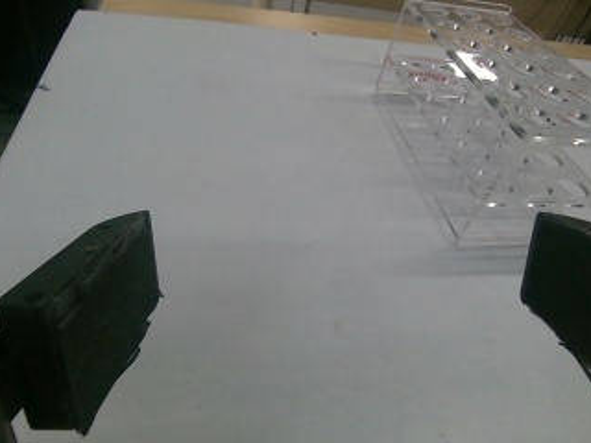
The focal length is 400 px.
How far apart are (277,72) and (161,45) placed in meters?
0.094

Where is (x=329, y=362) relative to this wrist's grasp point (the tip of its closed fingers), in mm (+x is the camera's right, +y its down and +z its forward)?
(3, 48, 43)

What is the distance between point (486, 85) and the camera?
0.192m

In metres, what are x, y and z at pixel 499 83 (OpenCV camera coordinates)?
(0.101, -0.068, 0.196)

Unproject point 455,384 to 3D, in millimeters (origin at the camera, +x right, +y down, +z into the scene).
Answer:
(64, 65, 159)

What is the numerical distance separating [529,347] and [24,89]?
1.395m

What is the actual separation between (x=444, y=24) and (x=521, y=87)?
0.072 metres

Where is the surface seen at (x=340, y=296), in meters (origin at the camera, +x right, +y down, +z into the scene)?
(0.020, 0.033, 0.179)

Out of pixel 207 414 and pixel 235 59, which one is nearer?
pixel 207 414

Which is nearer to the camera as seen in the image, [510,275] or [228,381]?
[228,381]

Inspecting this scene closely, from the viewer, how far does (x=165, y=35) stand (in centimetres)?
32.2

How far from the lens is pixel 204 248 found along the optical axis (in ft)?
0.607

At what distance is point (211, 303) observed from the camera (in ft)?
0.545

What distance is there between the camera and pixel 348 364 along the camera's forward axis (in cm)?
15.8

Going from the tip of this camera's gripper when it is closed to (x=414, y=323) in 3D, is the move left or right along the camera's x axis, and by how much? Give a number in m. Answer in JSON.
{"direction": "right", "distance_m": 0.042}

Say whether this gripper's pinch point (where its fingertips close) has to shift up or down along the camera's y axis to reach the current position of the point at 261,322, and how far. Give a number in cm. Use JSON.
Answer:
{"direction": "down", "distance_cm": 3.4}

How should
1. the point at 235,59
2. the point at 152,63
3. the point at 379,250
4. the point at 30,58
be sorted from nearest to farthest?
1. the point at 379,250
2. the point at 152,63
3. the point at 235,59
4. the point at 30,58

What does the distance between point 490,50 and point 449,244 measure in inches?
4.47

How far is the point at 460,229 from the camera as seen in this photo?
220 mm

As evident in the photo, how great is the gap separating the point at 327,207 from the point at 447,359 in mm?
94

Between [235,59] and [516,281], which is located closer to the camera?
[516,281]

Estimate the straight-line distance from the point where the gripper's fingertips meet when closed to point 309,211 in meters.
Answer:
0.100

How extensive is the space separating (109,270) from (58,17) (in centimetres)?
139.5

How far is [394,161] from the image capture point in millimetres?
256

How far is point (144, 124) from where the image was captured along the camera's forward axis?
0.241 metres

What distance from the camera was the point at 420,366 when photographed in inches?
6.38

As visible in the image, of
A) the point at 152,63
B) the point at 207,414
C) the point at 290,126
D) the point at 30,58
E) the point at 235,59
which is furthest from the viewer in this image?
the point at 30,58
